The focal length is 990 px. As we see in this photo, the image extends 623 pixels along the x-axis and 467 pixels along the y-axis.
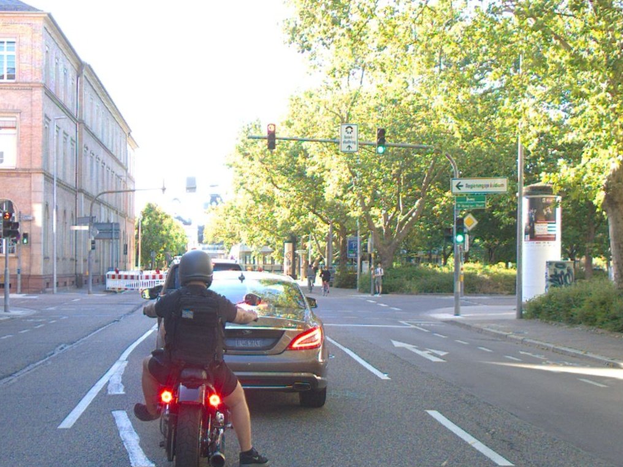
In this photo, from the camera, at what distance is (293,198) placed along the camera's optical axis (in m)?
76.0

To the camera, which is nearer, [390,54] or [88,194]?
[390,54]

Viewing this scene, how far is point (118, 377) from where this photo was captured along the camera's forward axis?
1354 cm

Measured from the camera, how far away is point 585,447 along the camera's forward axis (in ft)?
29.4

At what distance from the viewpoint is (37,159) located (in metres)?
49.5

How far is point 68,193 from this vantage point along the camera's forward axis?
190ft

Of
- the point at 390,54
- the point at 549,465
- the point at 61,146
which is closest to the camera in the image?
the point at 549,465

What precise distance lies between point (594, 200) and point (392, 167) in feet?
78.8

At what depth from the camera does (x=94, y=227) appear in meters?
65.9

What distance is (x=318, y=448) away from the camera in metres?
8.38

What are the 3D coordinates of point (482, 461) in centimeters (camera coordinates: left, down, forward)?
(-138, 177, 814)

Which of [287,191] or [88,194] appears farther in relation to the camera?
[287,191]

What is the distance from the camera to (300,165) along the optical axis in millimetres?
71875

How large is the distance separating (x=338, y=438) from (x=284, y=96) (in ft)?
225

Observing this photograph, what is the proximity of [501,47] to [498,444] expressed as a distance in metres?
19.8

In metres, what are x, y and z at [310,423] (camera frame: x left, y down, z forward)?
(0.01, 1.79, 9.75)

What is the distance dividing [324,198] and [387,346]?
53.0 meters

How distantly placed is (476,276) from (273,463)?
49.0 meters

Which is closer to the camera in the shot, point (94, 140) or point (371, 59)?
point (371, 59)

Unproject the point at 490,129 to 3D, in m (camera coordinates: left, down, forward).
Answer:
(-9.51, -5.28, 53.97)

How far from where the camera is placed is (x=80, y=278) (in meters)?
61.6

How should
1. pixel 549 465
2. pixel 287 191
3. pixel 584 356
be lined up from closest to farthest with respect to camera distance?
1. pixel 549 465
2. pixel 584 356
3. pixel 287 191

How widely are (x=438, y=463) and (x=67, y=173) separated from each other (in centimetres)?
5284
